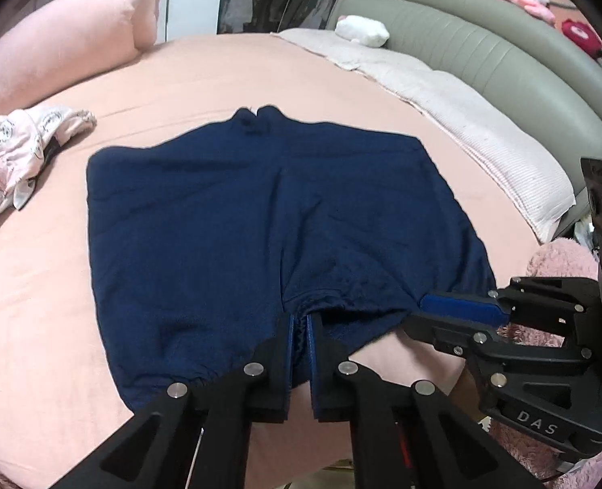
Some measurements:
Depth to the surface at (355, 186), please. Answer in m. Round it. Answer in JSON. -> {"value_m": 0.22}
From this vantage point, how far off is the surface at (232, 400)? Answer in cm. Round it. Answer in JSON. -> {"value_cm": 6}
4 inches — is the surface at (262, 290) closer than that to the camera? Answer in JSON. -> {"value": false}
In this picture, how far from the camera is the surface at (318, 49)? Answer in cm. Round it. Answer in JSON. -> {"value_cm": 69}
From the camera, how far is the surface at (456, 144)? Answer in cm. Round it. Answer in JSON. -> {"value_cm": 40}
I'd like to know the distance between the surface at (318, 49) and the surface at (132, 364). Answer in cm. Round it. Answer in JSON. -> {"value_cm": 97}
